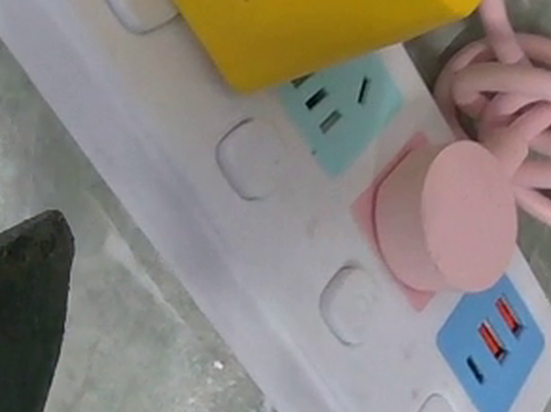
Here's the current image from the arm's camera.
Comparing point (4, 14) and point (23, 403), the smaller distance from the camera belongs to point (23, 403).
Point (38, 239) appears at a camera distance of 13.6 centimetres.
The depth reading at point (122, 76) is 16.1 centimetres.
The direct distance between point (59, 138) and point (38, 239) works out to 9.4 centimetres.
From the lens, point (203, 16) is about 16.0 centimetres away.
